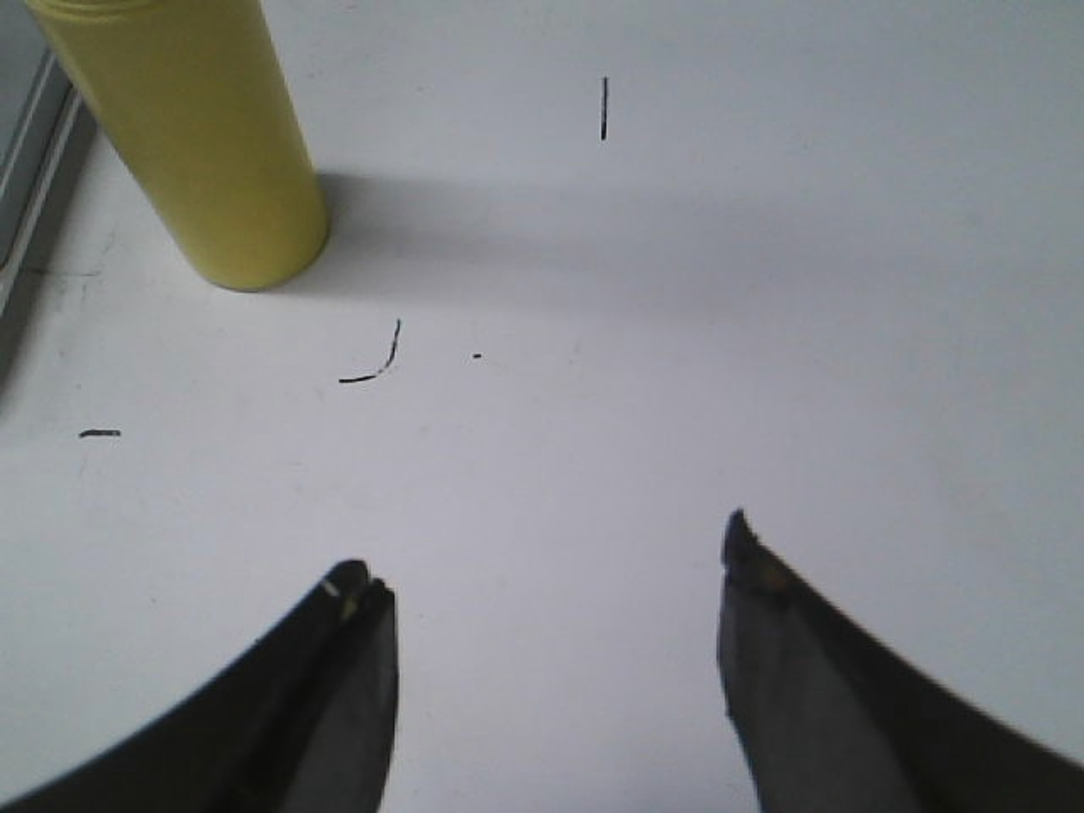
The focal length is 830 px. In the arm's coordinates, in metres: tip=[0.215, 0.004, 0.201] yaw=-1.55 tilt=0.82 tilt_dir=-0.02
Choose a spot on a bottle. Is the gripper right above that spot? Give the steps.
Bottle: at (178, 77)
Going straight down, the gripper lands at: (539, 729)
Gap right in the picture ≈ -0.105 m
Gap up in the picture ≈ 0.172 m
Picture right, in the arm's axes = (cos(yaw), sin(yaw)) = (cos(-1.55), sin(-1.55)) = (0.021, -1.000)
Picture up, in the arm's axes = (-sin(yaw), cos(yaw)) = (1.000, 0.021)
Move = gap right × picture right + gap up × picture up = -0.105 × (0.021, -1.000) + 0.172 × (1.000, 0.021) = (0.170, 0.109) m
Target = tip + move = (0.215, 0.004) + (0.170, 0.109) = (0.385, 0.113) m
Distance to move = √(0.170² + 0.109²) = 0.202 m
Lined up (within 0.02 m)? 0.202 ≥ 0.02, so no
